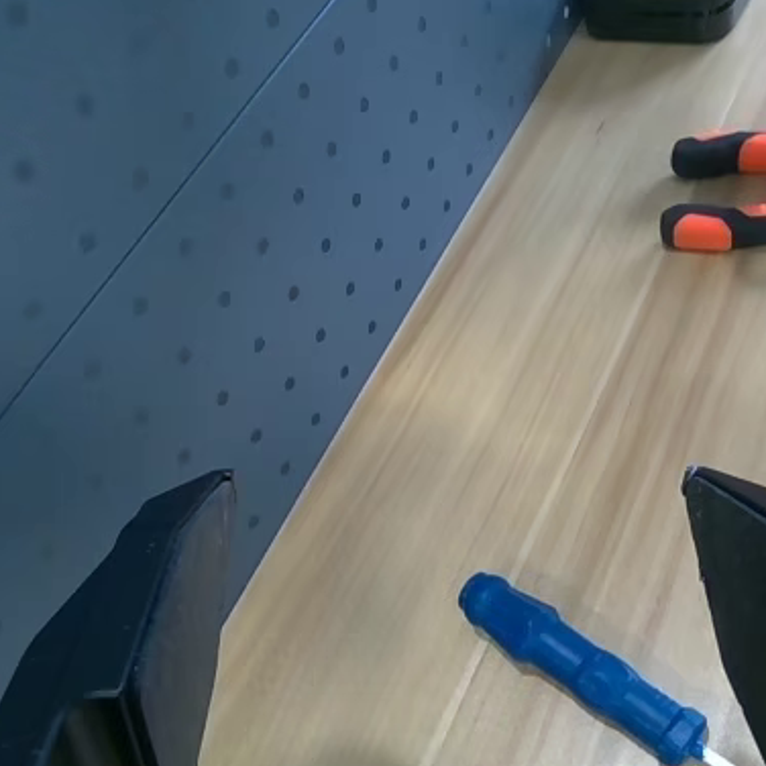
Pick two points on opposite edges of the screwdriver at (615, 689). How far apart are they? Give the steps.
Physical size: about 1.8 cm
Opposite edges: (596, 716), (631, 668)
Size in pixels = sqrt((631 - 596)^2 + (716 - 668)^2) = 59 px
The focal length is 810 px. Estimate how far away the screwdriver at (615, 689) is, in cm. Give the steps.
Distance = focal length * physical size / size in pixels = 810 * 1.8 / 59 = 24.7 cm
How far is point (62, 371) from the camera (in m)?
0.211
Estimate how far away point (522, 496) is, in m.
0.298
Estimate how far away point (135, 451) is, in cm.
24.0
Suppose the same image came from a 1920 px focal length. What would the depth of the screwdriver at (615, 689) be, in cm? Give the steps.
Distance = focal length * physical size / size in pixels = 1920 * 1.8 / 59 = 58.6 cm
